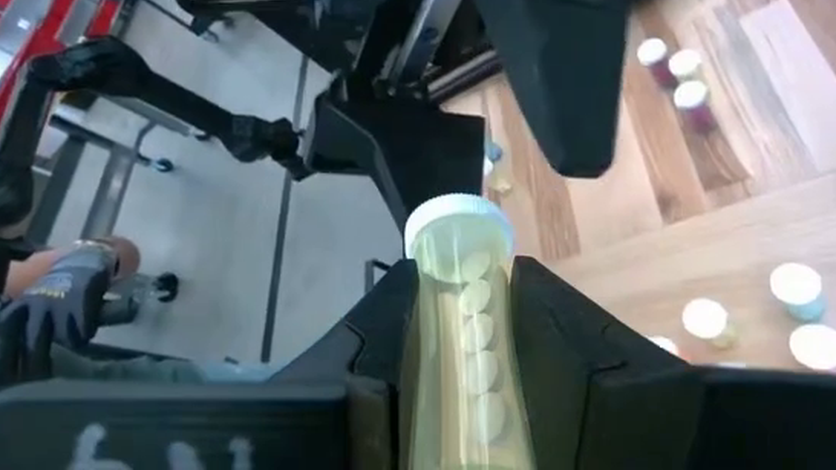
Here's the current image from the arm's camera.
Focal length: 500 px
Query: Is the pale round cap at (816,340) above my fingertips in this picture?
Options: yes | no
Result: no
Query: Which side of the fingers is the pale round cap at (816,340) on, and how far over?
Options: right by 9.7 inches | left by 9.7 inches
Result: right by 9.7 inches
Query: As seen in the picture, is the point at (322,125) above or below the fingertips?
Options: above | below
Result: above
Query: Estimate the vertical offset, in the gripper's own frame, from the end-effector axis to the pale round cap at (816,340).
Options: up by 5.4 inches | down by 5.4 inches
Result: down by 5.4 inches
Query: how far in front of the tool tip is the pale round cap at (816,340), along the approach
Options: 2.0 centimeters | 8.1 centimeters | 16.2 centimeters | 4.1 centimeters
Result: 16.2 centimeters
